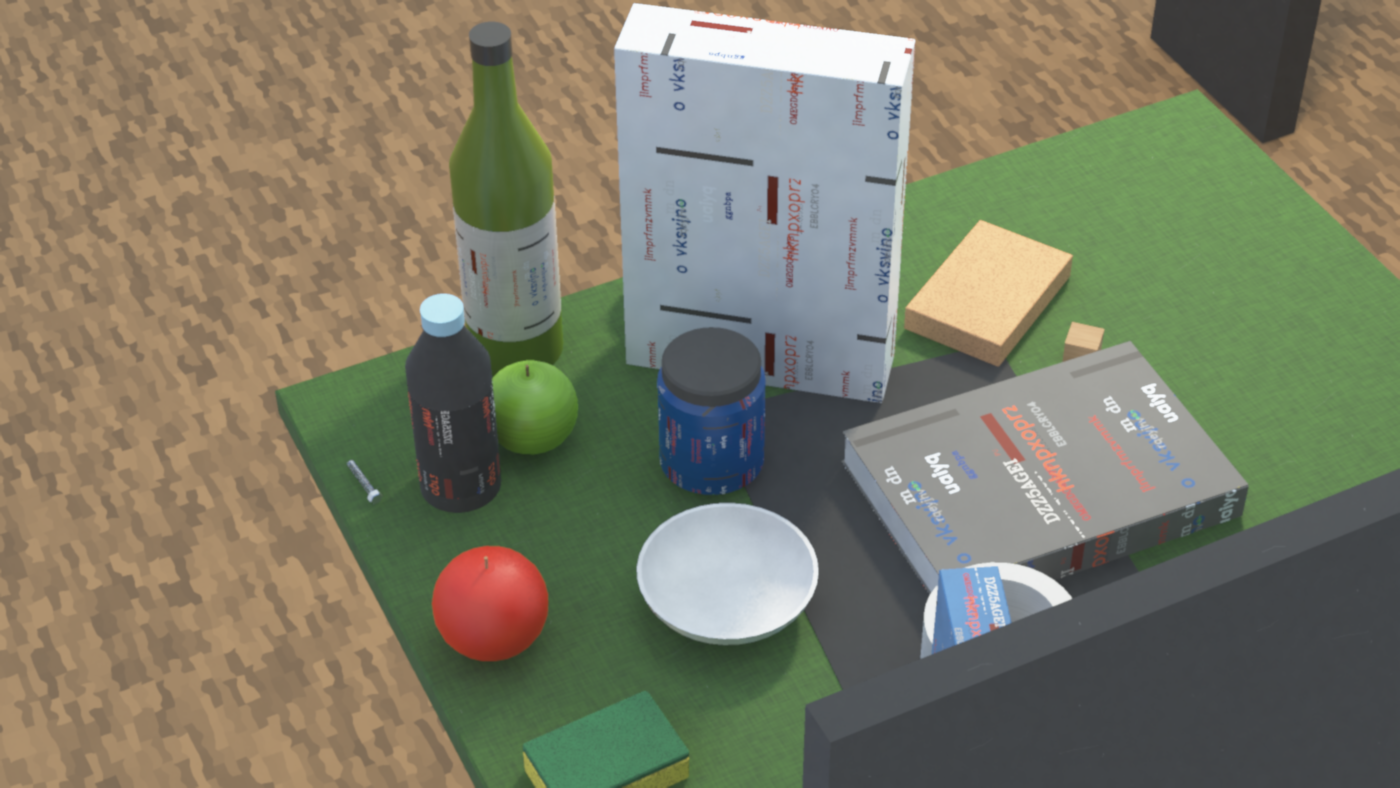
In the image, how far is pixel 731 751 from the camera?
1638 millimetres

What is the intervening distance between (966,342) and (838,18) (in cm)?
188.3

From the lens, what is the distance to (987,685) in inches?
36.56

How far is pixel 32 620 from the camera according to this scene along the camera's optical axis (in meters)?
2.857

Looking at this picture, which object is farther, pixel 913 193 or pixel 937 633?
pixel 913 193

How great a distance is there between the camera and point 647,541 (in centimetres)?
173.1

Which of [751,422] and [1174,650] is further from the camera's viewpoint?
[751,422]

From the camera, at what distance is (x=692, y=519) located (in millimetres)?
1754

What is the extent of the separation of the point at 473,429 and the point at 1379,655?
83.0 centimetres

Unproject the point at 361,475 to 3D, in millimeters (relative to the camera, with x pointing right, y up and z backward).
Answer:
(-253, -61, -1816)

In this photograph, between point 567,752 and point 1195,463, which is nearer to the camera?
point 567,752

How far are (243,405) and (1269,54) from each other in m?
1.489

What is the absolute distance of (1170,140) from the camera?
2.110 metres

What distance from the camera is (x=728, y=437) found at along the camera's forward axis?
176.1cm

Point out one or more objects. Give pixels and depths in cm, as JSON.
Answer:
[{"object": "bottle", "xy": [452, 410], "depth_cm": 172.4}, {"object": "bolt", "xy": [365, 483], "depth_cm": 181.0}]

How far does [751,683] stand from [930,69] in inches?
81.79

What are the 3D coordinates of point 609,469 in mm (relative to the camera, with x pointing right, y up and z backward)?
(-68, -57, -1829)

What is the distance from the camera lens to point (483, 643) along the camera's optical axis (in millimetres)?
1654
